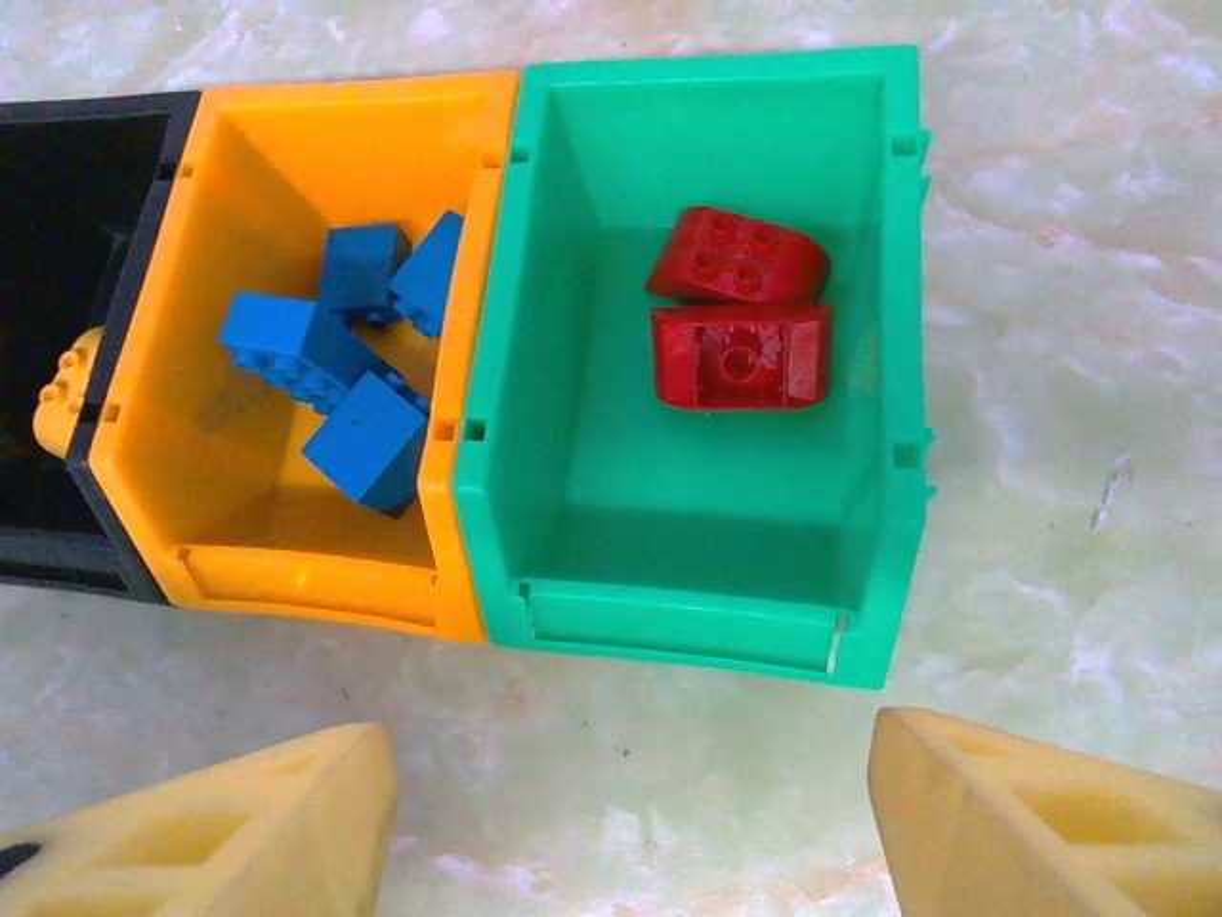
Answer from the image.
Prompt: Which side of the orange bin at (239, 526) do I nudge, left or right, so it ends up closer to the middle of the image?
Response: left

Prompt: After setting the jaws for the red lego at (745, 354) and then reaching for the orange bin at (239, 526), is the jaw gap too narrow or too wide?
Response: too narrow

Prompt: Held up at the same distance, which would hide a larger area of the wall behind it, the orange bin at (239, 526) or the red lego at (745, 354)?
Response: the orange bin

